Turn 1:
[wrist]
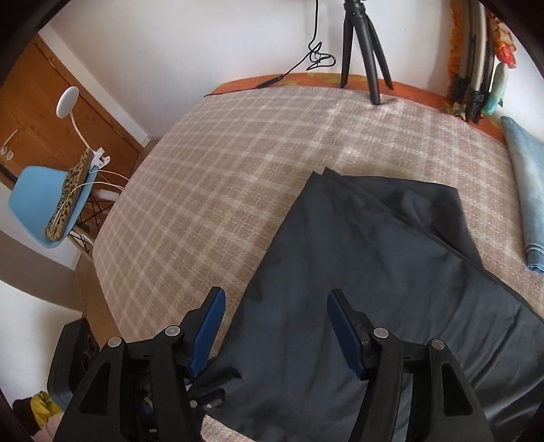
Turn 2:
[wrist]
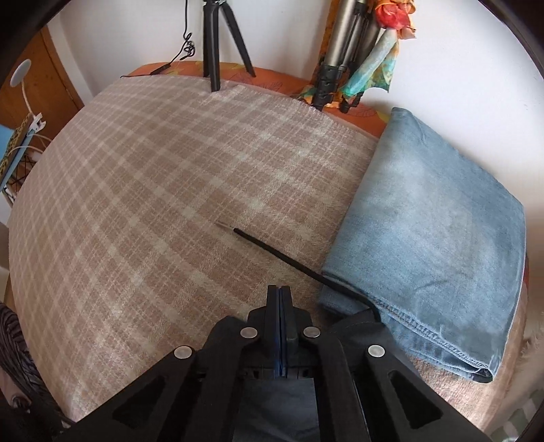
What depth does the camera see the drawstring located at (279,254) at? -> Approx. 15.9 cm.
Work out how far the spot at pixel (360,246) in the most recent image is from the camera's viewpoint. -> Approx. 14.2 cm.
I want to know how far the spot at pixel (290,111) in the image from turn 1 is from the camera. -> Approx. 30.9 cm.
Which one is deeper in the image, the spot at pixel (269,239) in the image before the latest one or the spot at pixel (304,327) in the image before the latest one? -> The spot at pixel (269,239) in the image before the latest one.
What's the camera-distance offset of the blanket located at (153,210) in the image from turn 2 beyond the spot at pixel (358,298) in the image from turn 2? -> Approx. 5.2 cm.
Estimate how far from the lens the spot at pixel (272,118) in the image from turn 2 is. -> Approx. 22.9 cm.
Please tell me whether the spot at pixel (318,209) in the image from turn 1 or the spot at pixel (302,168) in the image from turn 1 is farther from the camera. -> The spot at pixel (302,168) in the image from turn 1.
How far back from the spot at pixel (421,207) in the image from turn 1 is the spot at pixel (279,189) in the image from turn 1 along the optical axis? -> Approx. 8.8 cm.
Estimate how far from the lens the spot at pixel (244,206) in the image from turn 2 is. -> Approx. 18.3 cm.
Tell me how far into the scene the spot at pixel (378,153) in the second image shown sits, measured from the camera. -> Approx. 18.9 cm.
